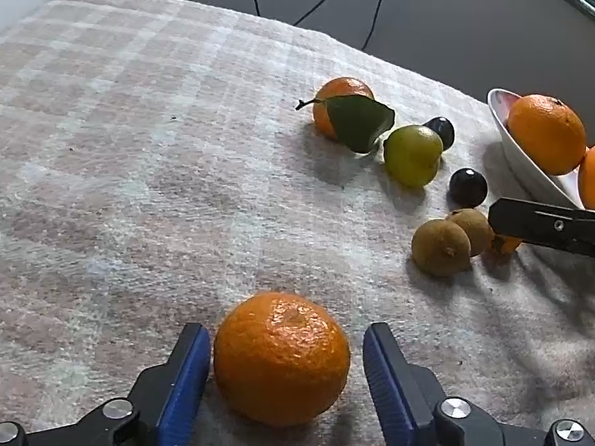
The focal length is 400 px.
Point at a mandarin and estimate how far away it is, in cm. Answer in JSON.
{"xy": [282, 358], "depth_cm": 9.9}
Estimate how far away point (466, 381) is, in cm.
14.3
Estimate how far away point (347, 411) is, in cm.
12.3
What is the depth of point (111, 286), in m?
0.127
